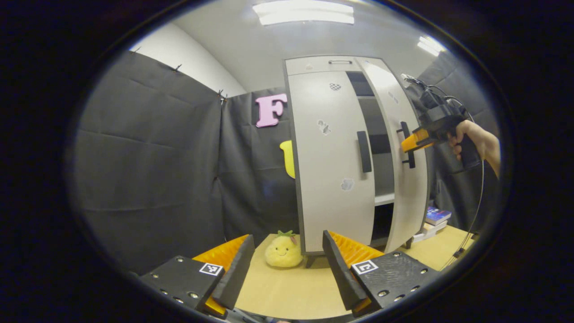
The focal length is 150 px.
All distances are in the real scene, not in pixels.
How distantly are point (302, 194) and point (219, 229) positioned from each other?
0.78 metres

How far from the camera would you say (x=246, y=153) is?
1037 millimetres

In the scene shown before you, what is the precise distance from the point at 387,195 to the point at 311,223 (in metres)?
0.39

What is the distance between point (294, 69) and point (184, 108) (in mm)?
789

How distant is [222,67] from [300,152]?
2.20 m

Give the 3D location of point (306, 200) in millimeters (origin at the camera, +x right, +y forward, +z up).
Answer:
(76, 473, -143)

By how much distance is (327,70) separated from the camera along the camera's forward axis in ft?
1.59

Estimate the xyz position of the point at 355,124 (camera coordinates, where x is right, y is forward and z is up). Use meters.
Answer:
(0.252, 0.448, 0.161)

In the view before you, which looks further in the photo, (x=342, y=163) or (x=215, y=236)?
(x=215, y=236)

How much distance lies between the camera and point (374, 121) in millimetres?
659

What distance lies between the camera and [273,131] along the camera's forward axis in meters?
1.03

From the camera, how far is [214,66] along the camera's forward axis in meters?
1.38

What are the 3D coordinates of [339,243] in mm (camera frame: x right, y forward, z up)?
(52, 111, -87)

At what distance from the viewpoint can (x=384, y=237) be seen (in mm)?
432

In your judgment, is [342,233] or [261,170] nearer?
[342,233]

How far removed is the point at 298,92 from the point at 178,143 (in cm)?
77.5

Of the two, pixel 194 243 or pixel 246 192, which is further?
pixel 246 192

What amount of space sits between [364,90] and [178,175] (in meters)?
1.11

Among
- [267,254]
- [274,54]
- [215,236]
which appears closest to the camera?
[267,254]

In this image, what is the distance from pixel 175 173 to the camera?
0.67 m

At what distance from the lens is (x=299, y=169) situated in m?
0.48

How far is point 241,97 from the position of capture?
111.5 centimetres

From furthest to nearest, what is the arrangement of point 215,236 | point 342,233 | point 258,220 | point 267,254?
point 258,220, point 215,236, point 267,254, point 342,233
